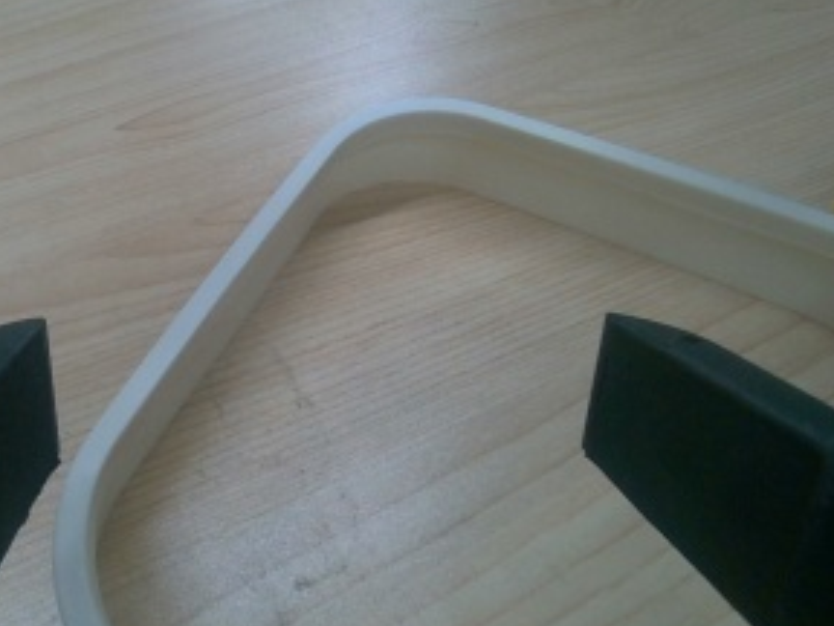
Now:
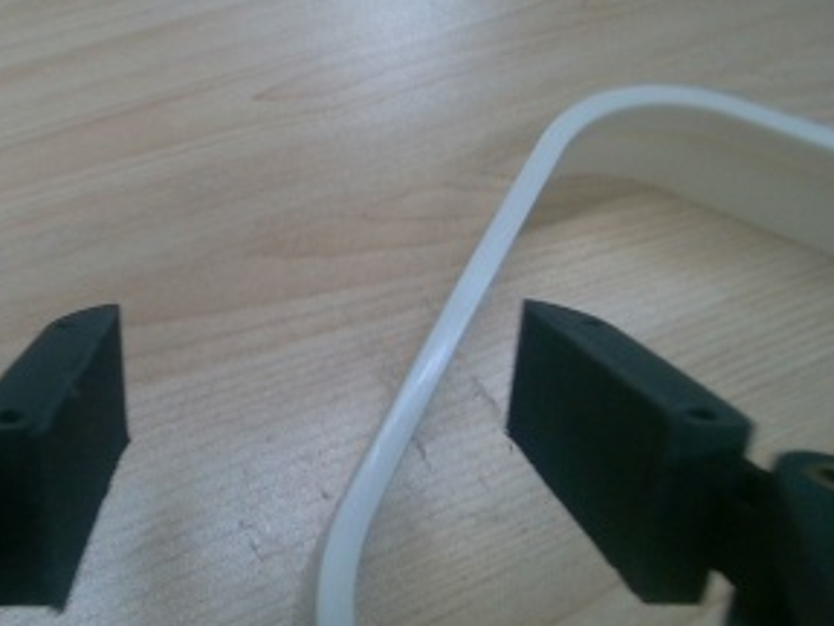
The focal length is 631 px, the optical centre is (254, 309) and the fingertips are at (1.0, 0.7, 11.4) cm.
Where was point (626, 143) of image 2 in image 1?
[415, 150]
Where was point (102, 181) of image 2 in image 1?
out of view
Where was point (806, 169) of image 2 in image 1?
[554, 162]
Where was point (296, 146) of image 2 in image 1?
[147, 166]
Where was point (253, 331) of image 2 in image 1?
[88, 318]
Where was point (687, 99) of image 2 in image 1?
[444, 108]
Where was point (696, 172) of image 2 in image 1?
[478, 171]
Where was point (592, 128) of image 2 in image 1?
[358, 138]
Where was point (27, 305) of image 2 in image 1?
out of view
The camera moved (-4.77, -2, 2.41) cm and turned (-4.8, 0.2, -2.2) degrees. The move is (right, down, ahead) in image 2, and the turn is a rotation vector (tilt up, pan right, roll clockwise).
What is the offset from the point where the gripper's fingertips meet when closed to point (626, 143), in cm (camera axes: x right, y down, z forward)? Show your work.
In image 1: (415, 150)
Lens distortion: small
Without the rotation = (415, 150) rotated by (4.8, -0.2, 2.2) degrees = (424, 99)
Shift in x = 424 − 626 = -202 px
Pixels from centre = 424 − 254 = 170 px
Depth = (focal length × move right − pixels from centre × move ahead) / shift = (631 × (-4.77) − 170 × 2.41) / (-202) = (-3009.87 − 409.7) / (-202) = -3419.57 / (-202) = 16.9 cm
Right of the camera = (x − centre x) × depth / focal length = (626 − 254) × 16.9 / 631 = 10.0 cm
Down from the camera = (y − centre y) × depth / focal length = (143 − 309) × 16.9 / 631 = -4.4 cm
Offset = (right, down, depth) − fingertips = (10.0, -4.4, 16.9) − (1.0, 0.7, 11.4) = (9.0, -5.1, 5.5) cm
Between the fingers? no
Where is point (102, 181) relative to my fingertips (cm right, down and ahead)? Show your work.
In image 1: out of view, so can't triangulate
Estimated depth ≈ 18.0 cm
Right of the camera = (x − centre x) × depth / focal length = (102 − 254) × 18.0 / 631 = -4.3 cm
Down from the camera = (y − centre y) × depth / focal length = (181 − 309) × 18.0 / 631 = -3.7 cm
Offset = (right, down, depth) − fingertips = (-4.3, -3.7, 18.0) − (1.0, 0.7, 11.4) = (-5.3, -4.4, 6.6) cm
Between the fingers? no
